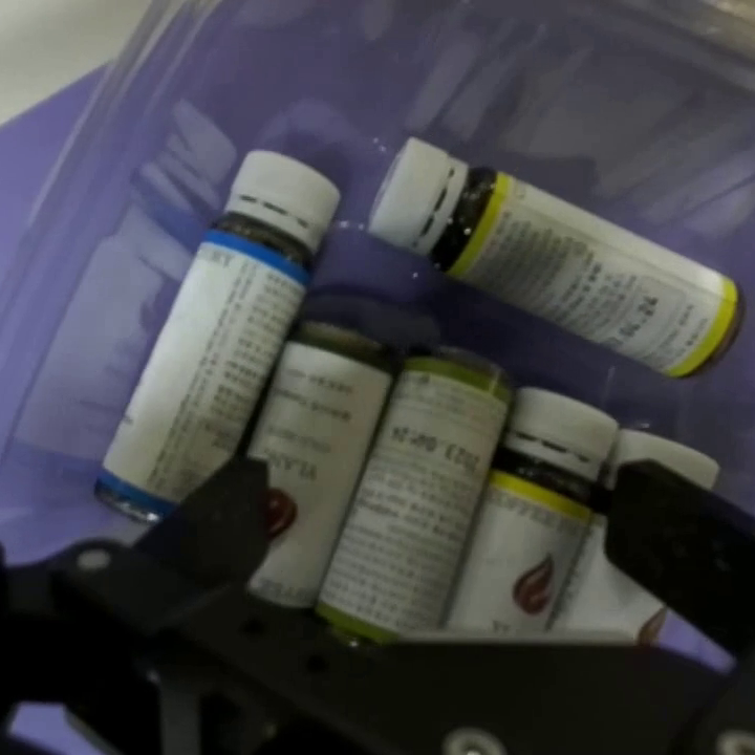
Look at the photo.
### Roughly how far is the yellow-banded bottle @ (560, 257) from the bottles @ (413, 492) in the actual scene? Roughly is fine. Tell me briefly.
Roughly 2 inches in a straight line.

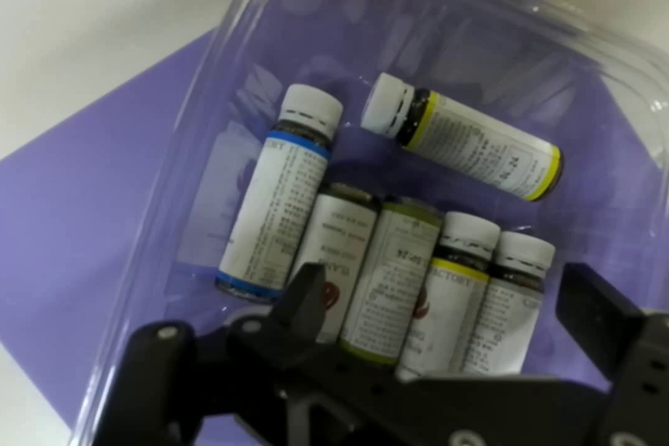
### Roughly how far is the blue-banded bottle @ (273, 204) from the yellow-banded bottle @ (478, 142) in the actual scene? Roughly is fine. Tell me briefly.
Roughly 3 inches in a straight line.

